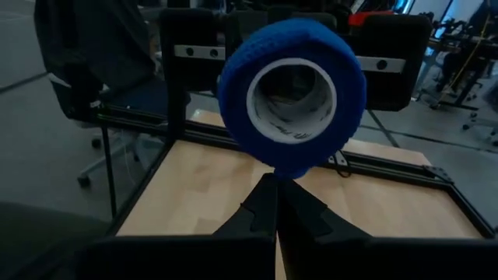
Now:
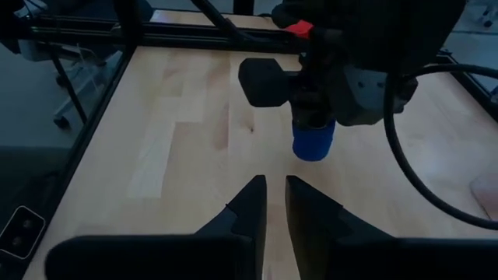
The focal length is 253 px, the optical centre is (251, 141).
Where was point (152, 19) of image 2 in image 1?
[193, 118]
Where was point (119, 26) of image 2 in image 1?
[167, 122]
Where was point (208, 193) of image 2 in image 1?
out of view
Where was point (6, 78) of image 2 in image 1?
[51, 134]
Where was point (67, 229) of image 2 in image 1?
out of view
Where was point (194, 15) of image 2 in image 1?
hidden
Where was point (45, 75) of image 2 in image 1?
[84, 136]
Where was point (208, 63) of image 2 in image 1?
[234, 163]
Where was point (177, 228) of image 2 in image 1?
out of view
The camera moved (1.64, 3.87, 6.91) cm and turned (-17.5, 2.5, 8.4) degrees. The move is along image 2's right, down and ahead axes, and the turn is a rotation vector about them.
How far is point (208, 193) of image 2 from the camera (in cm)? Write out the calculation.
Same point in image 1: out of view, so can't triangulate
Estimated depth ≈ 33.2 cm
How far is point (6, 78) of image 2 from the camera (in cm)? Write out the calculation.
Same point in image 1: (51, 134)
Lens distortion: small
With the camera's turn undone = (51, 134) rotated by (17.5, -2.5, -8.4) degrees = (19, 86)
Disparity in x = 19 - 6 = 13 px
Pixels from centre = 19 - 251 = -232 px
Depth = (focal length · move right - pixels from centre · move ahead) / disparity = (253 · 1.64 - (-232) · 6.91) / 13 = (414.92 - (-1603.12)) / 13 = 2018.04 / 13 = 155.2 cm
